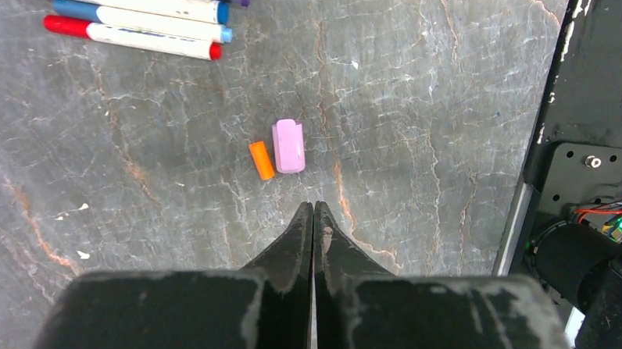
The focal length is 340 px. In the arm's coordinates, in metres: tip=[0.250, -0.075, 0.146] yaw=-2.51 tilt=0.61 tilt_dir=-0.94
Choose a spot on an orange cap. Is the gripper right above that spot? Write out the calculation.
Orange cap: pixel (256, 147)
Where the gripper would land: (314, 144)
Error right in the image ≈ -0.046 m
Error up in the image ≈ -0.001 m
Image right, in the arm's axes = (cos(yaw), sin(yaw)) = (cos(-2.51), sin(-2.51)) = (-0.807, -0.590)
Image up, in the arm's axes = (-sin(yaw), cos(yaw)) = (0.590, -0.807)
Move = error right * image right + error up * image up = -0.046 * (-0.807, -0.590) + (-0.001) * (0.590, -0.807) = (0.037, 0.028) m
Goal = tip + move = (0.250, -0.075) + (0.037, 0.028) = (0.287, -0.047) m
Distance to move = sqrt(0.037^2 + 0.028^2) = 0.046 m
Lined up (within 0.02 m)? 0.046 >= 0.02, so no
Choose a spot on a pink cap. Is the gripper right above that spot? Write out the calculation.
Pink cap: pixel (287, 129)
Where the gripper would land: (314, 144)
Error right in the image ≈ -0.021 m
Error up in the image ≈ 0.015 m
Image right, in the arm's axes = (cos(yaw), sin(yaw)) = (cos(-2.51), sin(-2.51)) = (-0.807, -0.590)
Image up, in the arm's axes = (-sin(yaw), cos(yaw)) = (0.590, -0.807)
Move = error right * image right + error up * image up = -0.021 * (-0.807, -0.590) + 0.015 * (0.590, -0.807) = (0.026, 0.000) m
Goal = tip + move = (0.250, -0.075) + (0.026, 0.000) = (0.276, -0.075) m
Distance to move = sqrt(0.026^2 + 0.000^2) = 0.026 m
Lined up (within 0.02 m)? 0.026 >= 0.02, so no
